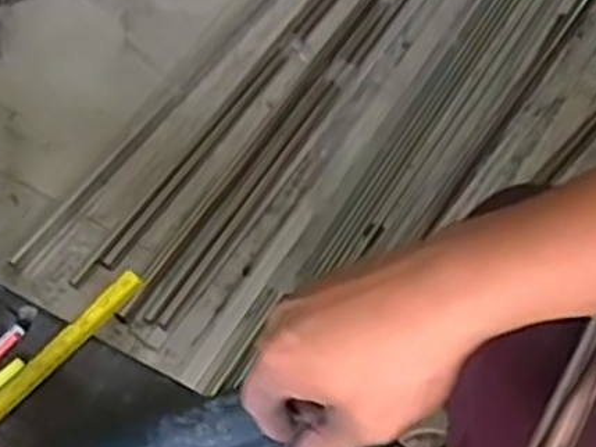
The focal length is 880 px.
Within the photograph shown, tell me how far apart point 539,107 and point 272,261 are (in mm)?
476

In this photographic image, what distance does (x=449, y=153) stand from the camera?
51.99 inches

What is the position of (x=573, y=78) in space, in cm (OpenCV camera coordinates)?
(41.5, -21.8, 136.7)

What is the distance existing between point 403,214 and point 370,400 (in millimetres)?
851

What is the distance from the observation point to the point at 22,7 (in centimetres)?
147.2

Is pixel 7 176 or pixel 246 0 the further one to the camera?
pixel 246 0

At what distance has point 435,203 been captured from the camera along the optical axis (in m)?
1.284

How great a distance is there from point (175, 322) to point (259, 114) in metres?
0.370

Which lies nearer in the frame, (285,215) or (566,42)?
(285,215)

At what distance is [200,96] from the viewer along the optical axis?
1.379 m

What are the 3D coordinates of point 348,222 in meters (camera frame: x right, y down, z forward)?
(0.070, 0.000, 1.254)

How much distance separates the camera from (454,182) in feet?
4.276

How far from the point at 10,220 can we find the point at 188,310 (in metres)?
0.306

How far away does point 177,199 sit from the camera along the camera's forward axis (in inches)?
50.38

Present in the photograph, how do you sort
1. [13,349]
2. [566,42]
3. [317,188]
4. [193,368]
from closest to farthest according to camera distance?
[13,349]
[193,368]
[317,188]
[566,42]

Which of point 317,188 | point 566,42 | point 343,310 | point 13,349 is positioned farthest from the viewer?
point 566,42

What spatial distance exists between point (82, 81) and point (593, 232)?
1140 mm

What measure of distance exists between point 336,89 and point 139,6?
1.291 ft

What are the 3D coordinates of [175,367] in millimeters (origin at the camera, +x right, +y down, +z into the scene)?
(-163, 192, 1153)

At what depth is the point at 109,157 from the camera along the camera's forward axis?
4.342 ft

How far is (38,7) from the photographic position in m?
1.471

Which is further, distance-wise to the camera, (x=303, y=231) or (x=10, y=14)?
(x=10, y=14)
